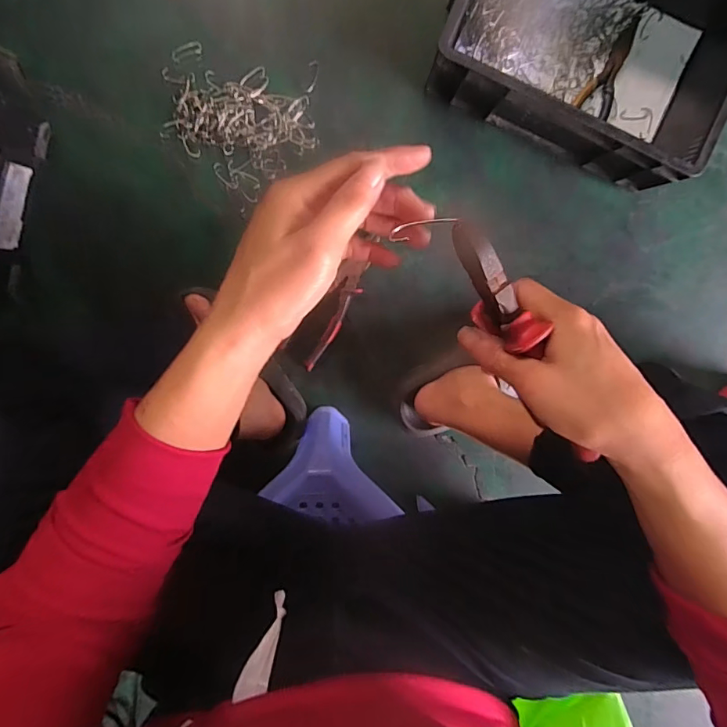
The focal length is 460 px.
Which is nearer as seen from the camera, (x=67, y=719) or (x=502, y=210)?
(x=67, y=719)

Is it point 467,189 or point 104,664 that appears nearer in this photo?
point 104,664

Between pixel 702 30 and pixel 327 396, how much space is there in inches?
27.78

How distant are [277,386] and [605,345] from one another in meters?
0.423

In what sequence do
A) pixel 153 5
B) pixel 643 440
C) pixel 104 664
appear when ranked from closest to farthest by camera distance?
pixel 643 440 → pixel 104 664 → pixel 153 5

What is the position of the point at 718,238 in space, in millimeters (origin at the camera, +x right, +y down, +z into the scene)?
(509, -184, 639)

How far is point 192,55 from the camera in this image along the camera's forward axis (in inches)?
22.20

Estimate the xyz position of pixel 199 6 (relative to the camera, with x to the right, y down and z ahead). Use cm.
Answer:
(-21.5, -47.3, 56.1)

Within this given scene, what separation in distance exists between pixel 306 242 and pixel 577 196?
1.803 ft

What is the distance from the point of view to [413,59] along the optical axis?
22.86 inches

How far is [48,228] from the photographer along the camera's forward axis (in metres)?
0.578

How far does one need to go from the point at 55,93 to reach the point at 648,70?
782mm

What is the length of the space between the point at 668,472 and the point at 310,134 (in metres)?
0.555

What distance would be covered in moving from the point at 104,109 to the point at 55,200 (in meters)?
0.136

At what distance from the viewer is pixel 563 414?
23.8 cm

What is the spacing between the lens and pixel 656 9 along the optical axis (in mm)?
568

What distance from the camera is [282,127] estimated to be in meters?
0.581

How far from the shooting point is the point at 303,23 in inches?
22.05

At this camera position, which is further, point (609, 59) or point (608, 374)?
point (609, 59)

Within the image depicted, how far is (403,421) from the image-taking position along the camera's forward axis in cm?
61.0

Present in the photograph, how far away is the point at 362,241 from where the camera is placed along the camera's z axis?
0.274 meters

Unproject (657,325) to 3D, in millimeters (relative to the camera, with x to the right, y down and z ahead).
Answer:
(427, -60, 659)

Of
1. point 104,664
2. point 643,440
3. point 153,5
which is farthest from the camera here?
point 153,5
